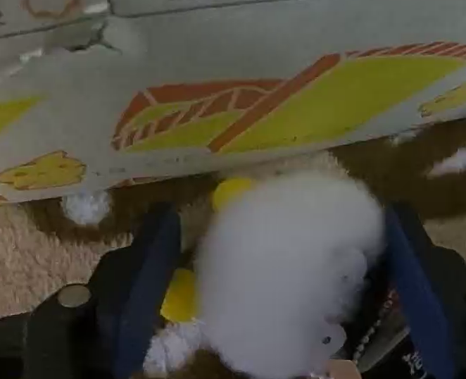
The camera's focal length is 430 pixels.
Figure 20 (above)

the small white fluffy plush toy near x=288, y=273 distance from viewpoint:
104 mm
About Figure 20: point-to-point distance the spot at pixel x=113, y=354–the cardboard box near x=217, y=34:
59 mm
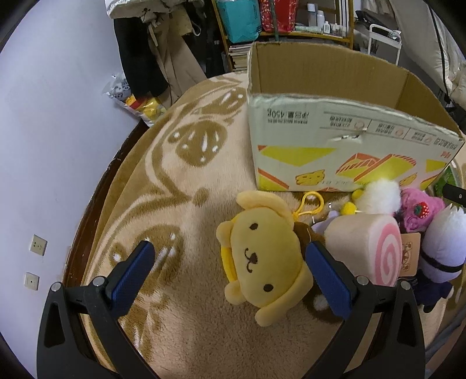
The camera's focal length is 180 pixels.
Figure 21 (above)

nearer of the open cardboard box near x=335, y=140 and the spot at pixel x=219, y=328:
The open cardboard box near x=335, y=140
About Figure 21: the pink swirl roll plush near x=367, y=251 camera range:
84 mm
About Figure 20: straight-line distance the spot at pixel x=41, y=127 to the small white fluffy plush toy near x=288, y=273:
65 mm
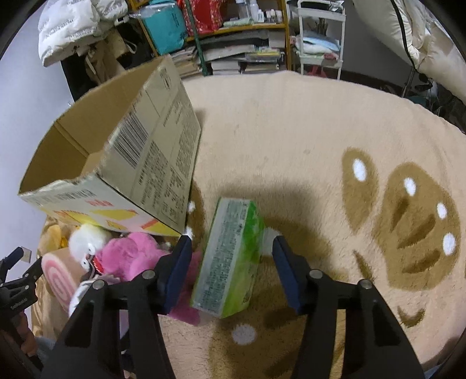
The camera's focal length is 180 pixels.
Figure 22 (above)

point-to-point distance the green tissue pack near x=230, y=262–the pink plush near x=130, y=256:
92 mm
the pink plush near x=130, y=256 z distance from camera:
129 mm
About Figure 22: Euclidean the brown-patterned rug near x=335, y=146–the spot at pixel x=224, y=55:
867 mm
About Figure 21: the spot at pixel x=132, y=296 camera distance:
68 mm
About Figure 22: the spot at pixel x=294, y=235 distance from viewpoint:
150 mm
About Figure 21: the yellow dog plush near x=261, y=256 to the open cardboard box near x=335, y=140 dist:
99 mm
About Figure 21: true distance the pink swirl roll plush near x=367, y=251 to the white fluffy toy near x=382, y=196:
70 mm
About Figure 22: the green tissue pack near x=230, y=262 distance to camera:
99 mm
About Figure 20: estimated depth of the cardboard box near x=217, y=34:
63 mm
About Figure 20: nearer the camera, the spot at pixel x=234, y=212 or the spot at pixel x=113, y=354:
The spot at pixel x=113, y=354
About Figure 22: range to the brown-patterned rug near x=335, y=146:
181 mm
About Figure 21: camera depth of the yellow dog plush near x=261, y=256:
119 mm
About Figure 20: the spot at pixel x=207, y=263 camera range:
111 mm
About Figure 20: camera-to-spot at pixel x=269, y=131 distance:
114 mm
